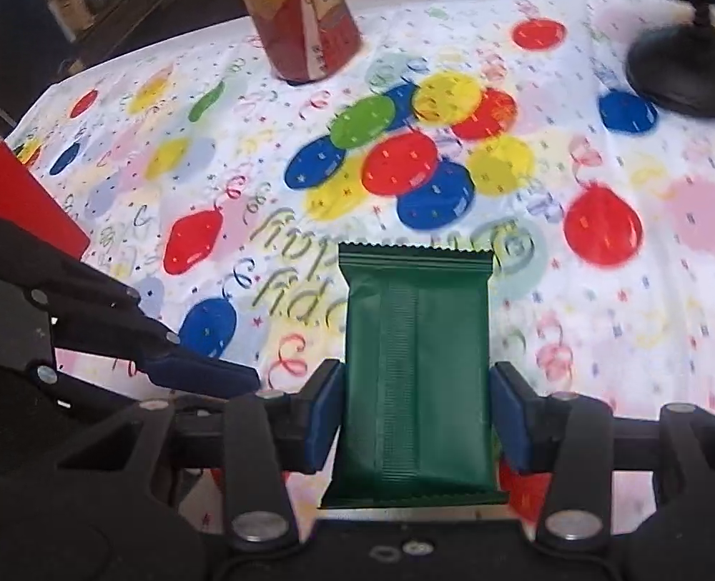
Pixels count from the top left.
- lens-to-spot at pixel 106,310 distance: 19.2 cm
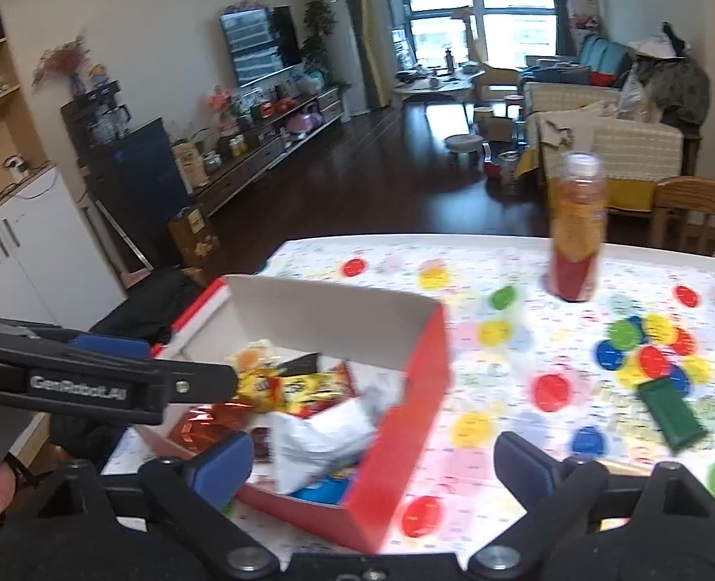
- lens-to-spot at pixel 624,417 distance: 34.0 cm
